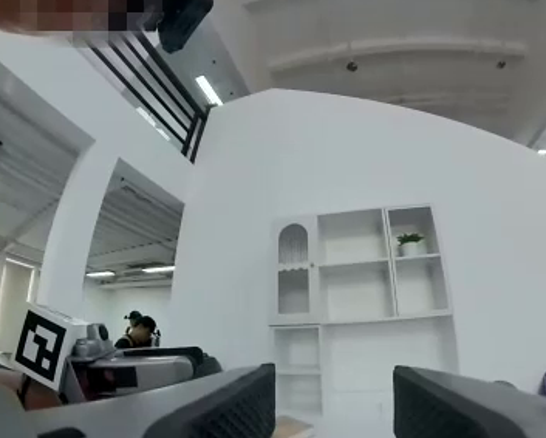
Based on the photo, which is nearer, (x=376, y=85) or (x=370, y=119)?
(x=370, y=119)

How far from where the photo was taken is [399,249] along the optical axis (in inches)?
47.30

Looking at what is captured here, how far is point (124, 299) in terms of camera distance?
18.231ft

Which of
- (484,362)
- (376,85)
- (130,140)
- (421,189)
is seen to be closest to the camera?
(484,362)

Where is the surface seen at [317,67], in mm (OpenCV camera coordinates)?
(800, -3254, 4617)

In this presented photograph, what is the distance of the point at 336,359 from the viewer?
119.7 centimetres

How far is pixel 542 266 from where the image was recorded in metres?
0.860

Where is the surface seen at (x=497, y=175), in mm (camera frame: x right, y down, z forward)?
(1609, -399, 1237)

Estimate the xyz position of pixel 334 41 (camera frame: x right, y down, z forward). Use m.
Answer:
(1.015, -3.566, 4.070)

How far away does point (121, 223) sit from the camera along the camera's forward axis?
3.023 meters

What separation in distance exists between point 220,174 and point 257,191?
1.642 feet

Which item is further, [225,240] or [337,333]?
[225,240]

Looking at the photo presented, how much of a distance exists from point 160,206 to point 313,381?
2.164m

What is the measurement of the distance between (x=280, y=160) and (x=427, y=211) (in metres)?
1.257

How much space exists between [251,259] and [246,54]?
4615mm

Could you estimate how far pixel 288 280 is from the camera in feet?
4.251

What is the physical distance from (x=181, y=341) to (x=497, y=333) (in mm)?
2229

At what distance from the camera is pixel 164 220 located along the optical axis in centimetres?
278.5

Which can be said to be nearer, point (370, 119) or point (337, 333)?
point (337, 333)

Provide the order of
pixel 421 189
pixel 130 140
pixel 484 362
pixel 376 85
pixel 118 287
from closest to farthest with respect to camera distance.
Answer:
pixel 484 362 < pixel 421 189 < pixel 130 140 < pixel 376 85 < pixel 118 287

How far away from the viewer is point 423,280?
1180mm

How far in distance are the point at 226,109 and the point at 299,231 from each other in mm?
2065

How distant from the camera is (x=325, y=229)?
153.7 cm
